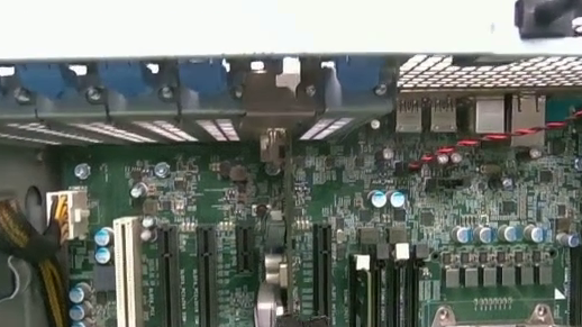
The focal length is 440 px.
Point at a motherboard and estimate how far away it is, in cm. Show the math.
Position in the image: (436, 263)
Endpoints: (69, 247), (572, 260)
Span in the image = √((572 - 69)² + (260 - 247)²) = 503 px
Real span ≈ 27.6 cm
Depth = focal length × real span / span in the image = 440 × 27.6 / 503 = 24.1 cm
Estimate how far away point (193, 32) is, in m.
0.09
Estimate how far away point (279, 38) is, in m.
0.09
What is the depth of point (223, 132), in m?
0.18
